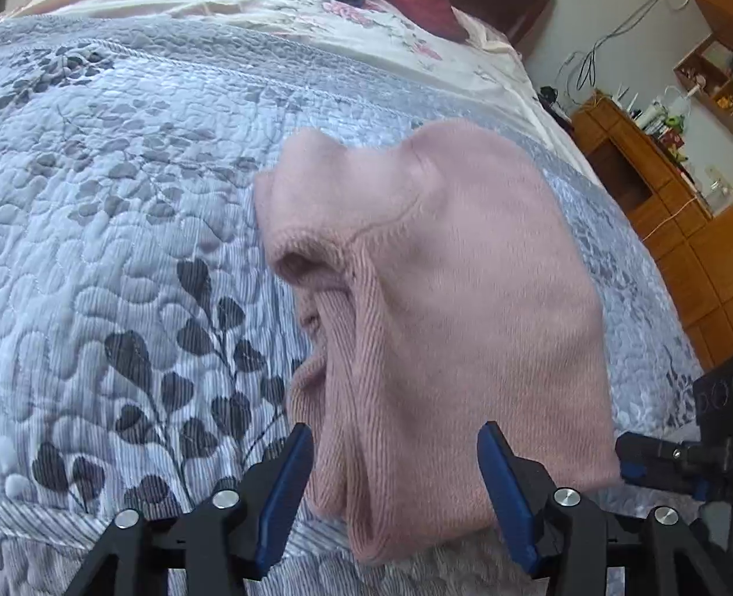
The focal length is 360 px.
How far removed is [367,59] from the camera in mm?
541

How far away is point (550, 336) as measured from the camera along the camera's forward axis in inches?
7.76

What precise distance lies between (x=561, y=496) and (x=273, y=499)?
70 mm

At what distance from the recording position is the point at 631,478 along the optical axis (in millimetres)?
193

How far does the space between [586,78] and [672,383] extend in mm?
2210

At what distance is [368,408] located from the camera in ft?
0.456

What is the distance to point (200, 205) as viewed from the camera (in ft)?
0.687

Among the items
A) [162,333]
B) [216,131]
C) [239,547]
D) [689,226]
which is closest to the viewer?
[239,547]

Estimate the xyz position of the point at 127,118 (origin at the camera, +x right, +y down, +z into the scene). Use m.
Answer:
(-0.209, -0.161, 0.230)

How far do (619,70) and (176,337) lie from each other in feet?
8.725

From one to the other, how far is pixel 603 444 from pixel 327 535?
18.3 cm

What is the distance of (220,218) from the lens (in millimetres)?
211

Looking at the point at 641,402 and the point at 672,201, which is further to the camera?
the point at 672,201

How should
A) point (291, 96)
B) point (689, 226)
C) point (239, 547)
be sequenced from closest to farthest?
point (239, 547) → point (291, 96) → point (689, 226)

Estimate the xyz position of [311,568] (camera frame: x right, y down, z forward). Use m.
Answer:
(-0.029, 0.126, 0.132)

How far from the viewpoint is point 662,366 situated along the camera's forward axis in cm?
37.1

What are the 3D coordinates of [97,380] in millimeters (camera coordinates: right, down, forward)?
(-129, 34, 131)

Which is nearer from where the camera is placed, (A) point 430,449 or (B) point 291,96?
(A) point 430,449

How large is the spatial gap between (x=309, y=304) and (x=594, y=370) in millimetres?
187

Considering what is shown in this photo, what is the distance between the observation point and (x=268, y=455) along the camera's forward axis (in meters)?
0.158

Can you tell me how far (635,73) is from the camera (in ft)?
4.929

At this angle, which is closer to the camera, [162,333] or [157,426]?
[157,426]

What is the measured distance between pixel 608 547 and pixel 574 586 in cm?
2.0
